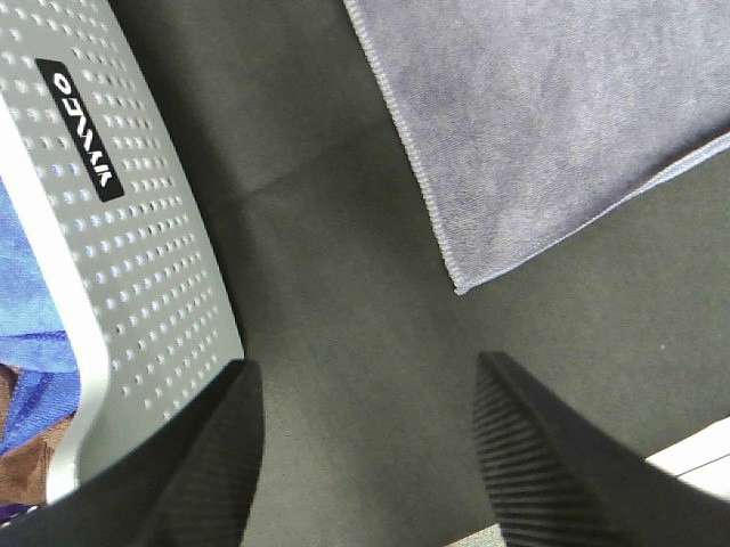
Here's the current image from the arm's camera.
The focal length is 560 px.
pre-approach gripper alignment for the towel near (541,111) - 10.1 centimeters to the right, then 3.3 centimeters up.
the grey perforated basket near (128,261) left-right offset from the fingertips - 9.4 centimeters to the left.
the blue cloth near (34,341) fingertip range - 25.4 centimeters.
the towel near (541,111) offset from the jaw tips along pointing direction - 21.4 centimeters.
